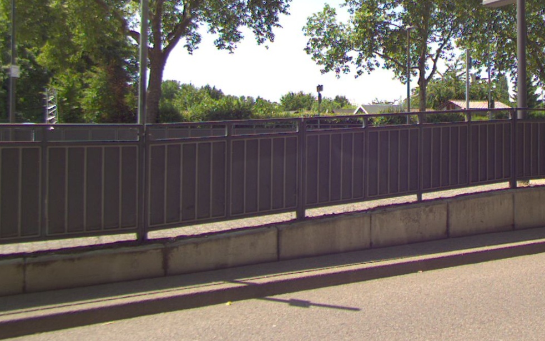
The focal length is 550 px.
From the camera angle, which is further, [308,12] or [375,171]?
[308,12]

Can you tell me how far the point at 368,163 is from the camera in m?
5.60

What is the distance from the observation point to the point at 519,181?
20.6 feet

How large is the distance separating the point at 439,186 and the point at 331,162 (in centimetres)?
157

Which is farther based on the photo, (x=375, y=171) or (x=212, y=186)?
(x=375, y=171)

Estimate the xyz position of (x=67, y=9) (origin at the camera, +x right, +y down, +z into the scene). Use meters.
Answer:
(-9.31, -7.17, 26.18)

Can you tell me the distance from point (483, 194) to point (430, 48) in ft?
106

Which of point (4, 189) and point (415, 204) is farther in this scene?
point (415, 204)

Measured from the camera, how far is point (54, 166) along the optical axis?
14.8 ft

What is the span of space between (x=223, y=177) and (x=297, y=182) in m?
0.71

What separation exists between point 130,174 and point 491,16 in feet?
107

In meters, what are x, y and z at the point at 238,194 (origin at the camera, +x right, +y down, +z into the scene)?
(-0.28, 0.20, 5.00)

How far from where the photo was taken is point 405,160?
5776mm

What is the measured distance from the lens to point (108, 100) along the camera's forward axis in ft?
113

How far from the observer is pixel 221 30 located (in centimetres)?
3238

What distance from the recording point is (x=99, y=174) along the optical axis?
4.65m

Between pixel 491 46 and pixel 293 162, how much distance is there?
43.6m

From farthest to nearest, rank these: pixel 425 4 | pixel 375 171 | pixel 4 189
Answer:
pixel 425 4 > pixel 375 171 > pixel 4 189

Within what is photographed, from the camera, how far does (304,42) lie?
108 feet

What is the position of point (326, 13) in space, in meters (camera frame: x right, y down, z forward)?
(3.30, -9.35, 33.17)

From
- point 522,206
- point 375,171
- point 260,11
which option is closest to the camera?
point 375,171

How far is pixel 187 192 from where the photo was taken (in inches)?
193

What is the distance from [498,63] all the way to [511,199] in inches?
1482
